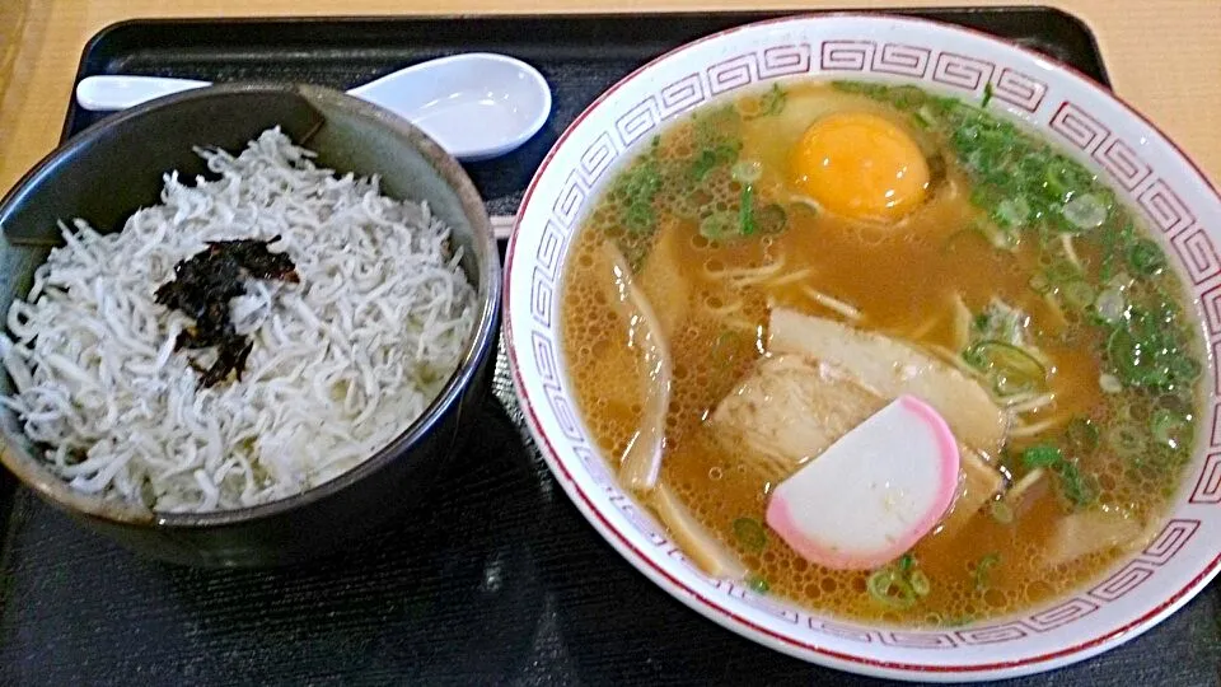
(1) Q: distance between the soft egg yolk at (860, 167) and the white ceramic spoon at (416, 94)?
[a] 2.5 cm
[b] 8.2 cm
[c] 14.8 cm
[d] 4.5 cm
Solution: [c] 14.8 cm
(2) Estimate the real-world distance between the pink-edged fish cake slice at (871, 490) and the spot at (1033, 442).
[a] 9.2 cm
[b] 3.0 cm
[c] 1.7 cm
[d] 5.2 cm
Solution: [d] 5.2 cm
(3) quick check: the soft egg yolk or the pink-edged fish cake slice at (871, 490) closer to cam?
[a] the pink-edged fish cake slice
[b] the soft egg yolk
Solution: [a] the pink-edged fish cake slice
